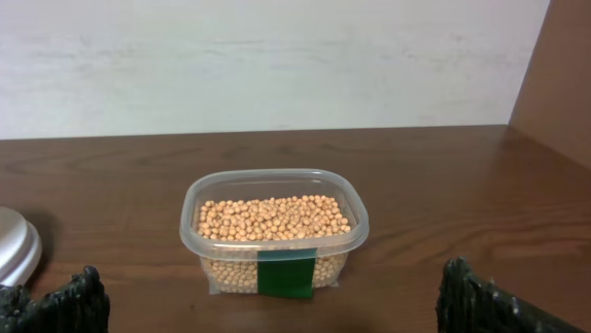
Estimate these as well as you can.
How far forward is the tub @ (274,251), measured from the fingertips along where the gripper points?
A: 0.14 m B: 0.09 m
A: 0.14 m
